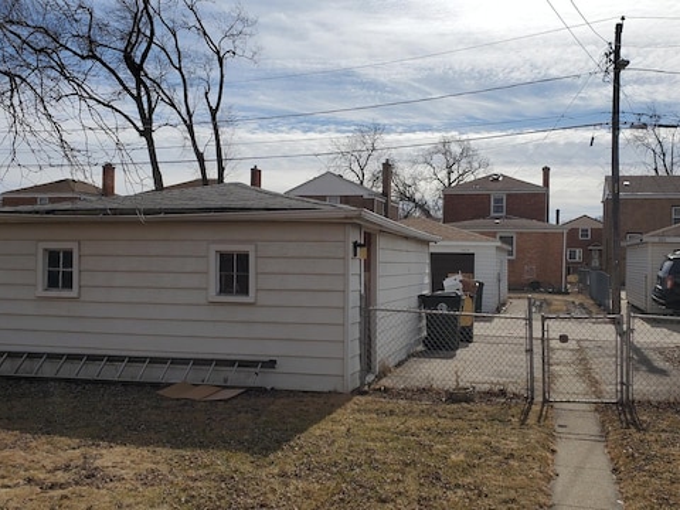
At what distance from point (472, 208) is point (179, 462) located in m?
41.6

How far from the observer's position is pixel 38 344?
10.6 m

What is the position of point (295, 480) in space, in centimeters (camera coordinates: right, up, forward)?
(-36, -183, 570)

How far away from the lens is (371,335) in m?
10.1

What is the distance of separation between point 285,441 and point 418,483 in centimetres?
170

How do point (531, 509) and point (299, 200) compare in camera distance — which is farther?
point (299, 200)

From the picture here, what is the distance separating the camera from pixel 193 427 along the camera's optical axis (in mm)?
7400

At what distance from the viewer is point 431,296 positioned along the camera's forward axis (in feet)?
45.6

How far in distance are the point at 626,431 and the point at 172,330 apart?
6091 mm

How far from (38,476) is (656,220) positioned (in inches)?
1788

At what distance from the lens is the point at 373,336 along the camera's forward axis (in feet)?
33.3

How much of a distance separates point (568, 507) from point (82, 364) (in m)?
7.40

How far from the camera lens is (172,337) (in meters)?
9.98

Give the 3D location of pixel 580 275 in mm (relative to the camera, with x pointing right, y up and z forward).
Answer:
(13521, -1159, 38791)

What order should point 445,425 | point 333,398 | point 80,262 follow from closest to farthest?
point 445,425 → point 333,398 → point 80,262

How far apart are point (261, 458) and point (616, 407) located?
4.55 m

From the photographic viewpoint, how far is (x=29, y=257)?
10.7 m

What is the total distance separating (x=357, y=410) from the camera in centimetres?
825

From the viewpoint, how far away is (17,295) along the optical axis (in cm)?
1072

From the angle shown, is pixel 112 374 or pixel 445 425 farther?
pixel 112 374

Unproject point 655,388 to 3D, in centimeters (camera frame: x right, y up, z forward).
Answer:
(430, -183, 935)

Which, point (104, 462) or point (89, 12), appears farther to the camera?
point (89, 12)

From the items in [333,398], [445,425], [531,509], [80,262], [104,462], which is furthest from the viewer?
[80,262]
